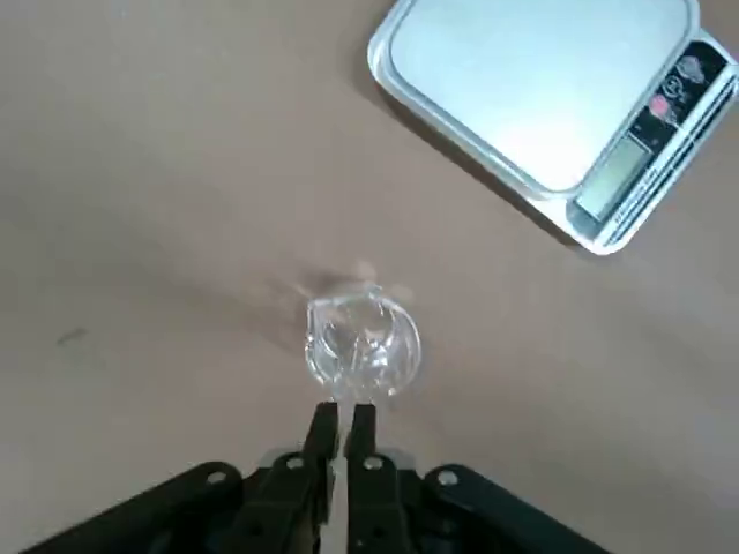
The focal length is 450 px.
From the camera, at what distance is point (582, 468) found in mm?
332

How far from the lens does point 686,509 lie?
345 mm

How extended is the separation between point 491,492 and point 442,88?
0.22 m

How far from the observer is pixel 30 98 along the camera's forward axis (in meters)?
0.26

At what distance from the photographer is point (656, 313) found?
0.32 metres

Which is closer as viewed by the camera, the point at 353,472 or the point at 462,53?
the point at 353,472

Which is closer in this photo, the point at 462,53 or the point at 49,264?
the point at 462,53

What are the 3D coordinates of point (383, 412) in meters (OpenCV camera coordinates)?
(0.009, 0.090, 0.312)

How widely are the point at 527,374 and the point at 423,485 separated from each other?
23.1 centimetres

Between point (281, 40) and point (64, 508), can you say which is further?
point (64, 508)

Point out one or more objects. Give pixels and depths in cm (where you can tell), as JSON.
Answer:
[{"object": "tiny clear glass beaker", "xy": [363, 344]}, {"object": "flat grey balance", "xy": [555, 103], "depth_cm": 25.5}]

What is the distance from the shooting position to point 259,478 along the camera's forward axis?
11.1 centimetres

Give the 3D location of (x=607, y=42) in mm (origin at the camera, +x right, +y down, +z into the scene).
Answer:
(135, -137, 253)

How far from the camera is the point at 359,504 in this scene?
0.288 ft

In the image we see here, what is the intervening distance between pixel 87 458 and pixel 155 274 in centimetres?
13.6

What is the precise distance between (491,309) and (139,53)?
27.3 centimetres

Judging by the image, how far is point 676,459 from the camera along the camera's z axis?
33.8 centimetres

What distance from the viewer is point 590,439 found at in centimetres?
32.9
